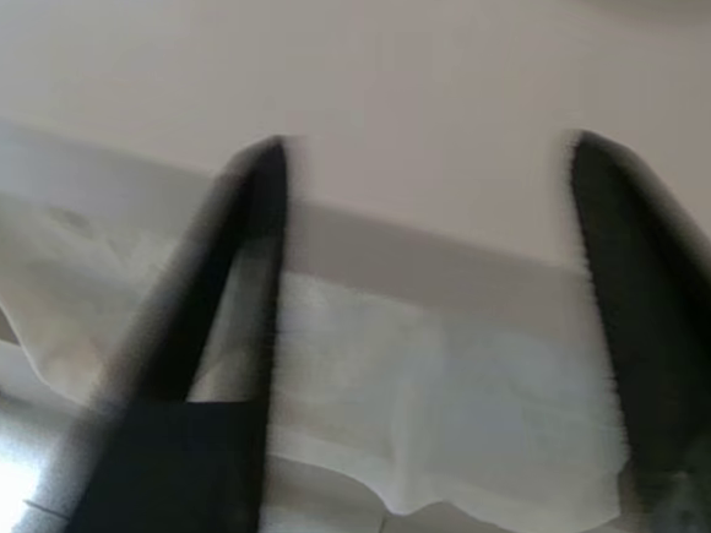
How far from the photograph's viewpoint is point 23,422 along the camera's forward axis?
1177mm

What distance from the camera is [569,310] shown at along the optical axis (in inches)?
12.88

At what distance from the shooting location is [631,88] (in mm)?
323

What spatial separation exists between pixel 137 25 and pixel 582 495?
1.829 ft

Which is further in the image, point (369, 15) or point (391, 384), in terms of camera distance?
point (391, 384)

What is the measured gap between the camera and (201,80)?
1.095 feet

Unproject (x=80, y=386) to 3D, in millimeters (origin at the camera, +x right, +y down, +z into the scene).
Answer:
(-270, 116, 801)

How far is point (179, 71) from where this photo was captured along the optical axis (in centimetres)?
33.6

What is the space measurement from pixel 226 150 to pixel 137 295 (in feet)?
1.532

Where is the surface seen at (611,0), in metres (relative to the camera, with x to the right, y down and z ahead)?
(0.114, -0.118, 0.343)

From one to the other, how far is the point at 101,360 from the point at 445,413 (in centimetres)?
33.9

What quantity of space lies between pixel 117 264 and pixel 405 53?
475 mm

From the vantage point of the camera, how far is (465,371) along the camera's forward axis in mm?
659

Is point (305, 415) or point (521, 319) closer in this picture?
point (521, 319)

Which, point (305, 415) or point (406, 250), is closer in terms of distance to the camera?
point (406, 250)

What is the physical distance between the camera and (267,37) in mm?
342

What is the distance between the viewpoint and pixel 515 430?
69.6cm

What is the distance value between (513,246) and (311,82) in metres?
0.110

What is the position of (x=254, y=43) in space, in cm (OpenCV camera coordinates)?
(-4.4, -9.8, 34.1)

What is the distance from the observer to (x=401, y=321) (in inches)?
25.11

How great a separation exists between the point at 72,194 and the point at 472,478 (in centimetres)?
47.5
